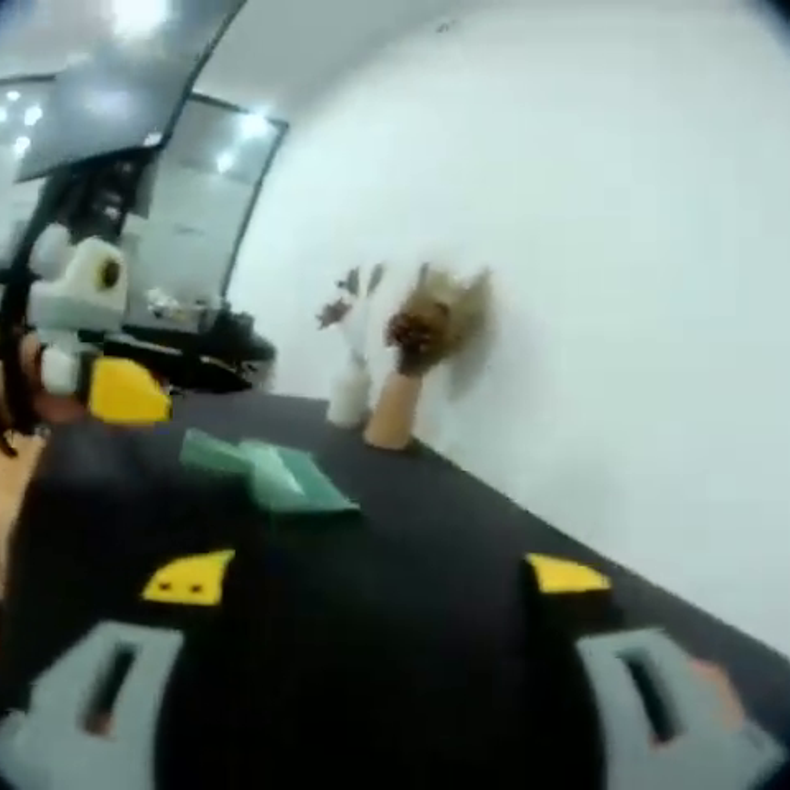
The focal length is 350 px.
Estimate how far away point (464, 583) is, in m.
0.310
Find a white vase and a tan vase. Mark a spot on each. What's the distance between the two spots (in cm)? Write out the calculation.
White vase: at (351, 390), depth ≈ 68.4 cm
Tan vase: at (390, 428), depth ≈ 62.0 cm
Offset across the image ≈ 10.3 cm
Depth offset = 68.4 - 62.0 = 6.4 cm
Total distance = √(offset across the image² + depth offset²) = √(10.3² + 6.4²) = 12.1 cm
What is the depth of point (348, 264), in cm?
103.7
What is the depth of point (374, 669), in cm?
18.7
